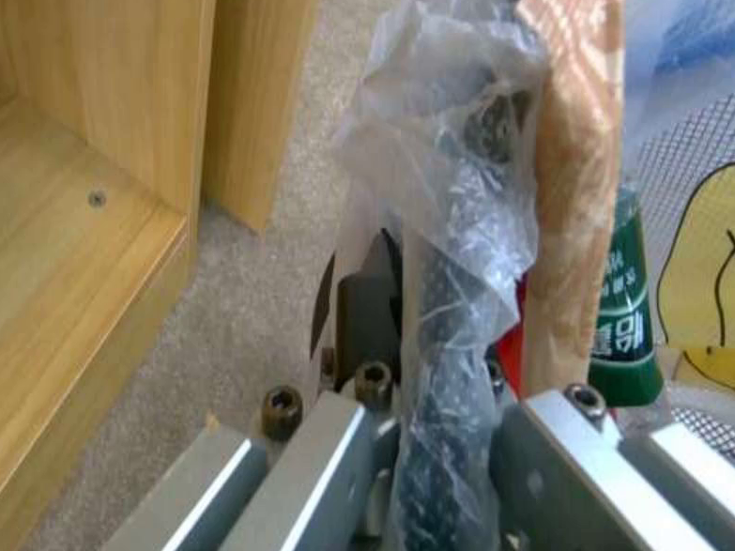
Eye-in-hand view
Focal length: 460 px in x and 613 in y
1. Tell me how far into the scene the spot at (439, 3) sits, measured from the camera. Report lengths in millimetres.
113 mm
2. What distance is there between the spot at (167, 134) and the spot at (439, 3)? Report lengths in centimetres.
32.2 cm
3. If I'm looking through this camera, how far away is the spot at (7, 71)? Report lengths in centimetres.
40.2 cm
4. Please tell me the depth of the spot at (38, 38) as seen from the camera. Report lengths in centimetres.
36.6 cm
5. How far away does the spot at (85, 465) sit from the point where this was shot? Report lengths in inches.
15.3 in
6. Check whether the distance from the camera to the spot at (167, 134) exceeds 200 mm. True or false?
True
